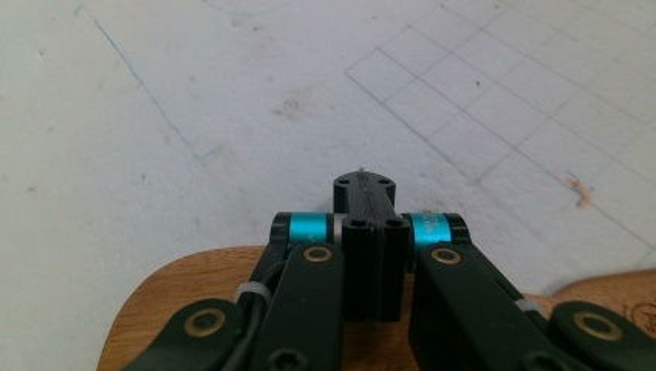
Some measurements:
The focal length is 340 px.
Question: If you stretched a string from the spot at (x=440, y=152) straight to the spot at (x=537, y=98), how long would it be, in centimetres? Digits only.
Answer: 4.5

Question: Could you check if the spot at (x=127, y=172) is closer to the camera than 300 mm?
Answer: Yes.

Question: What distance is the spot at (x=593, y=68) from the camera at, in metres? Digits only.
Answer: 0.131

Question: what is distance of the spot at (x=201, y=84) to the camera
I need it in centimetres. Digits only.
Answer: 15.7

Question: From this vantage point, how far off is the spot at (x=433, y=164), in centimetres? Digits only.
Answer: 12.2

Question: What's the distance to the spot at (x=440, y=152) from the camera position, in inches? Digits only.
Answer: 4.9

